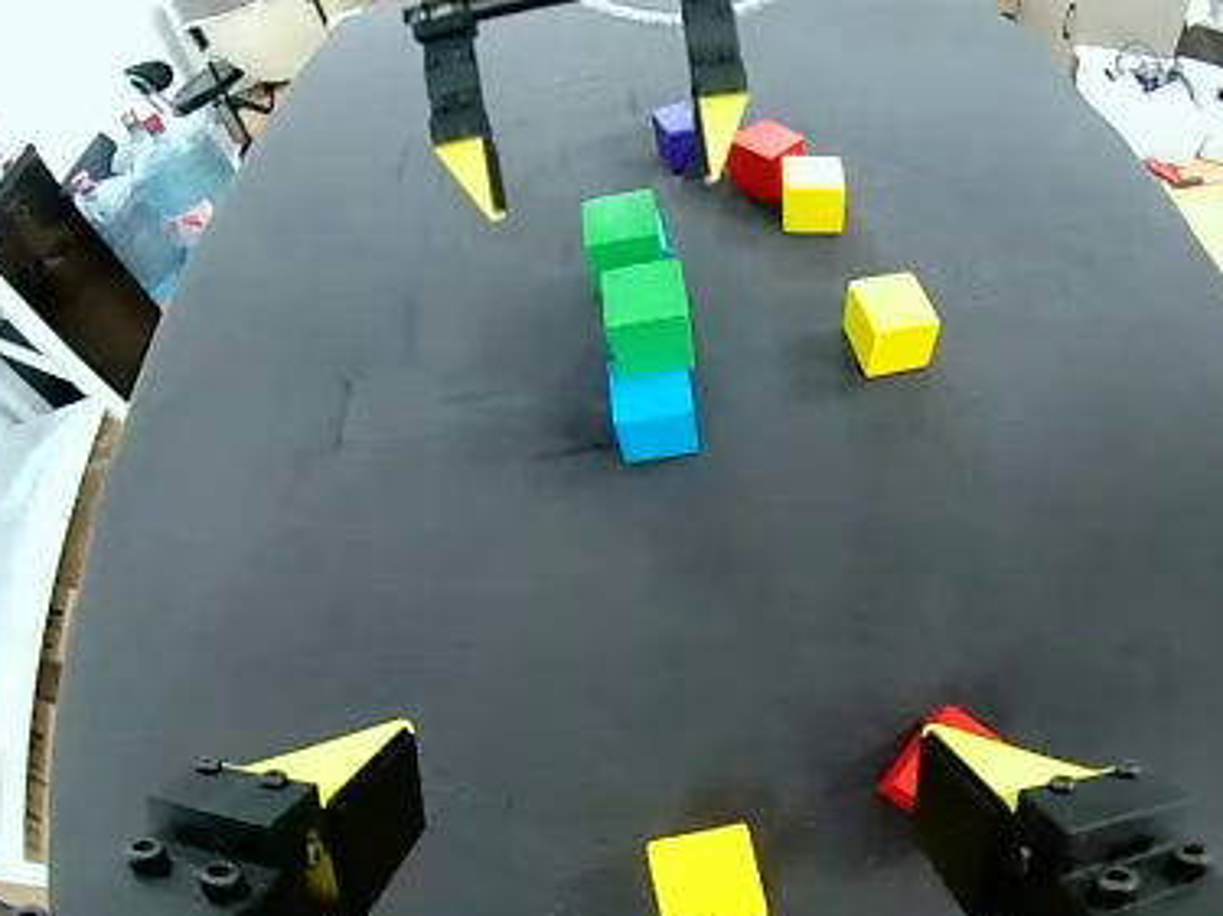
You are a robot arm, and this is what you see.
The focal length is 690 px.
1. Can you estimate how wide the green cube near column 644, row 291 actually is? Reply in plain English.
The true width of the green cube near column 644, row 291 is 3.1 cm.
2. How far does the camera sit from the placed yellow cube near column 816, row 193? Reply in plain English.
The picture puts the placed yellow cube near column 816, row 193 at a depth of 30.7 cm.
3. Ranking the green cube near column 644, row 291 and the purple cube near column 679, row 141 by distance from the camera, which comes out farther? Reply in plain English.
Of the green cube near column 644, row 291 and the purple cube near column 679, row 141, the more distant from the viewpoint is the purple cube.
